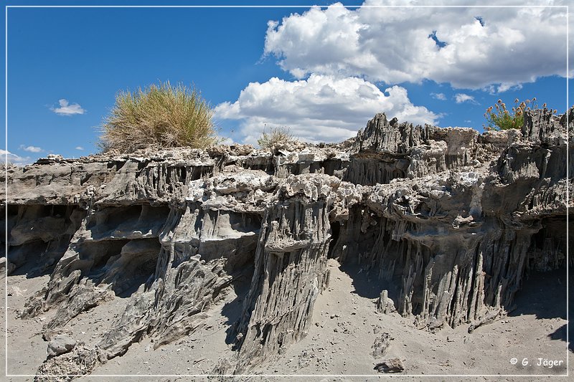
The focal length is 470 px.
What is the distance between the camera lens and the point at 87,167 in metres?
9.50

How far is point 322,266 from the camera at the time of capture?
6.43m

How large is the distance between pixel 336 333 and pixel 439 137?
3420 millimetres

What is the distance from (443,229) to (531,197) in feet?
3.50

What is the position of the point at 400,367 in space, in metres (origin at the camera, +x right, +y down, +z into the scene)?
(1.23, 1.93, 5.09)

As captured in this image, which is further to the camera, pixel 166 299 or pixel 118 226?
pixel 118 226

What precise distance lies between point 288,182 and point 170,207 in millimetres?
2672

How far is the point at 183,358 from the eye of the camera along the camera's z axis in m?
6.10

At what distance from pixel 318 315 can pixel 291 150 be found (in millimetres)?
3274

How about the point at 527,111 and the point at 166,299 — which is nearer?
the point at 527,111

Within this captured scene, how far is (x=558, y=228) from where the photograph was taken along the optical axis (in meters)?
6.03

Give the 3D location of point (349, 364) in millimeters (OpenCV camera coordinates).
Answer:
(713, 1973, 5293)

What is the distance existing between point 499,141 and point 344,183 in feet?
8.30

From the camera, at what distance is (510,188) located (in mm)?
5492

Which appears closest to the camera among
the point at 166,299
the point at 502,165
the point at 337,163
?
the point at 502,165

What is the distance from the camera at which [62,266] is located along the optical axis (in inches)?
339

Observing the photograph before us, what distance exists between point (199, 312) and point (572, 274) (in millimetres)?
5016

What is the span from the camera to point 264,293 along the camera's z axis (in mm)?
5934

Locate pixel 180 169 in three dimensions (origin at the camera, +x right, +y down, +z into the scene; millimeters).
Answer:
(-1909, -386, 8344)

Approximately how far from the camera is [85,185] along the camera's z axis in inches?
373

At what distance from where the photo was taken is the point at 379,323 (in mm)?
5812

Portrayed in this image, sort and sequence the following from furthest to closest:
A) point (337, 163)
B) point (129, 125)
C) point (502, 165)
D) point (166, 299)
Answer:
1. point (129, 125)
2. point (337, 163)
3. point (166, 299)
4. point (502, 165)

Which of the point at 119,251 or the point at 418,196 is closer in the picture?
the point at 418,196
